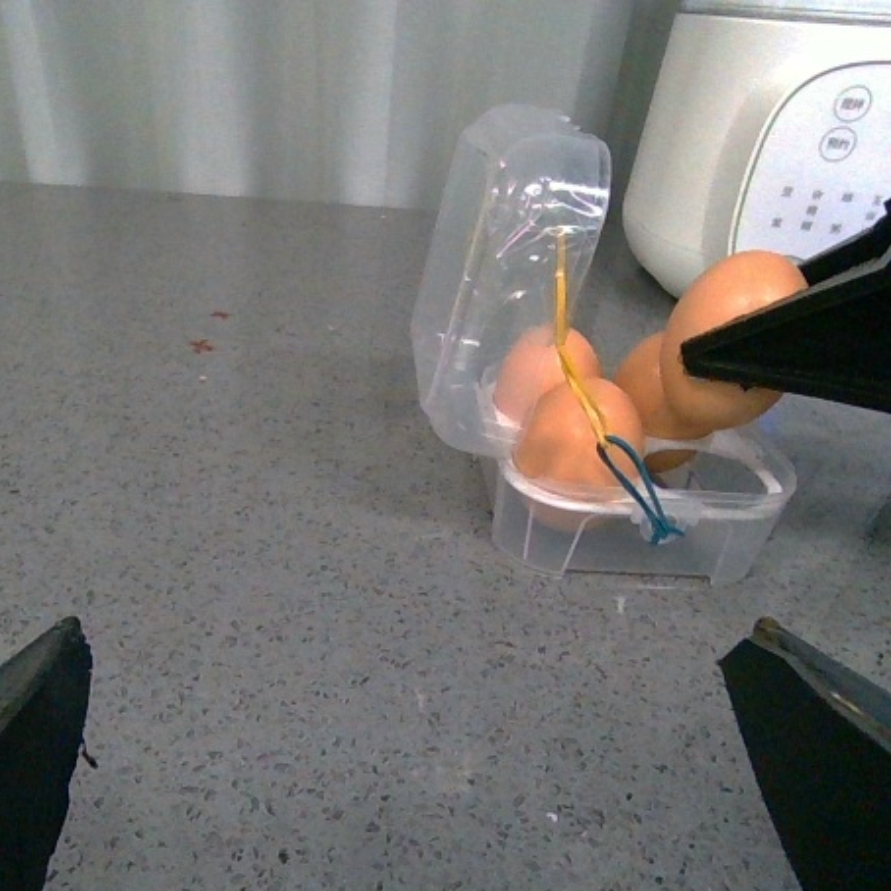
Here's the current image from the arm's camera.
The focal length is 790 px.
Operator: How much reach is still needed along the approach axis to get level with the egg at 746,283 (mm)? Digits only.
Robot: 155
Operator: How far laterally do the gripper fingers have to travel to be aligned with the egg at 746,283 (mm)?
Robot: 114 right
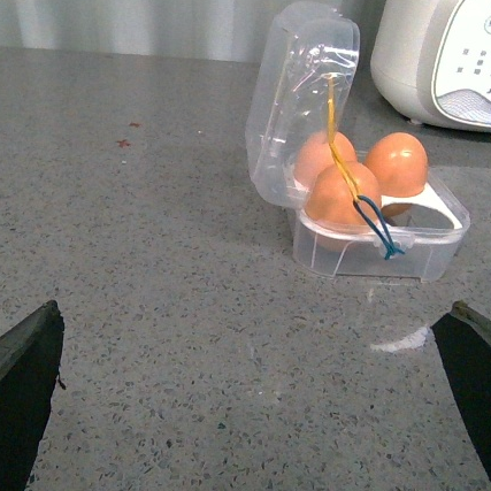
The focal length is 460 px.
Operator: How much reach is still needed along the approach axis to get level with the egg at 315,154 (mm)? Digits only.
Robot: 179
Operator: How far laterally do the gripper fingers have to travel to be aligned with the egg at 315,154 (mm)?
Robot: 55 right
